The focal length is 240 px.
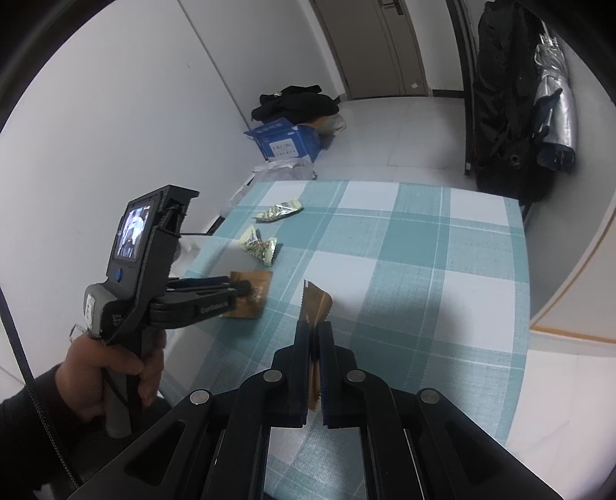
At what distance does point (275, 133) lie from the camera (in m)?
1.124

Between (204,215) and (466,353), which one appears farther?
(204,215)

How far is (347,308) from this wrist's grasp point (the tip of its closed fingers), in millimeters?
90

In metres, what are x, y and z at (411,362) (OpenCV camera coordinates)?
(0.076, 0.075, 0.166)

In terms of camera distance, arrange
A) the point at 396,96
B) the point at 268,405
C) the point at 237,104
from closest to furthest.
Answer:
the point at 268,405 < the point at 237,104 < the point at 396,96

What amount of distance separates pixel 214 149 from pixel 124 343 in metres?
1.151

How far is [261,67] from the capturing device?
108.4cm

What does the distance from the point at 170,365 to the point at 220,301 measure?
0.161m

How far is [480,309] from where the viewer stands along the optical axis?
16.5 centimetres

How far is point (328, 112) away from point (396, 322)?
1405 mm

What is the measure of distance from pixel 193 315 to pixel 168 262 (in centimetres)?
4.1

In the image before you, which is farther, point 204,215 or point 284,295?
point 204,215

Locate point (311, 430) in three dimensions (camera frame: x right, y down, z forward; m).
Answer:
(-0.002, 0.131, 0.158)

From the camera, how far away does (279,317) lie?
0.234 metres

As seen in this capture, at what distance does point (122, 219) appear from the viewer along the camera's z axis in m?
0.161

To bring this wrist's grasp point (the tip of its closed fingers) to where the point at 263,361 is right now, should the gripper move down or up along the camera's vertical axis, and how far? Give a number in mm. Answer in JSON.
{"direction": "down", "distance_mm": 53}

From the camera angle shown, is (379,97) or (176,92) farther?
(379,97)

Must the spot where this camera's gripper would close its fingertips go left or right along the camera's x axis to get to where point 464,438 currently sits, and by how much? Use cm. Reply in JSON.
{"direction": "right", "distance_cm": 4.1}

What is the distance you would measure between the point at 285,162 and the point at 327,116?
16.39 inches

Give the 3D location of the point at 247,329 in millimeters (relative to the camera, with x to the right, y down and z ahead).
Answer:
(-71, 65, 238)

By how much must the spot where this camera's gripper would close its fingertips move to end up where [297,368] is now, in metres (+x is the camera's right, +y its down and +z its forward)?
(-0.008, 0.001, -0.046)

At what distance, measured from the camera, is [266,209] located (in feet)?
1.161

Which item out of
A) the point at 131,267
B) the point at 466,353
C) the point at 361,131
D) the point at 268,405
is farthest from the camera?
the point at 361,131

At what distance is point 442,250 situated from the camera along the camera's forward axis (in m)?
0.212

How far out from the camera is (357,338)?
0.194 m

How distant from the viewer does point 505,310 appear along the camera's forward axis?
0.153 metres

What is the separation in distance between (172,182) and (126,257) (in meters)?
0.949
